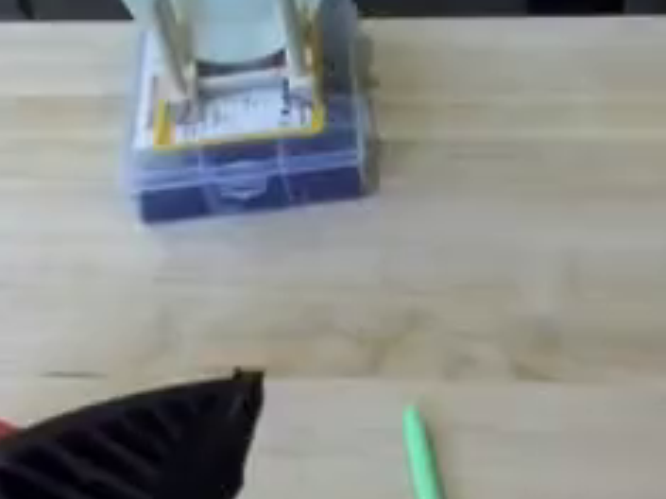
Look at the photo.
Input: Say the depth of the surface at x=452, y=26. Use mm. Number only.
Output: 706
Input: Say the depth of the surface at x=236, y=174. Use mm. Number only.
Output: 578
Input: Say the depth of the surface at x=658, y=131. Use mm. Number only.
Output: 598
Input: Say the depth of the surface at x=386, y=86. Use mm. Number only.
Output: 668
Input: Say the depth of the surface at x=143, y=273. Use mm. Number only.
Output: 575
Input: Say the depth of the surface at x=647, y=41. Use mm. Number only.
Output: 665
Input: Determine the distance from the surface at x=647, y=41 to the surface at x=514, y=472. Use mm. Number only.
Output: 344
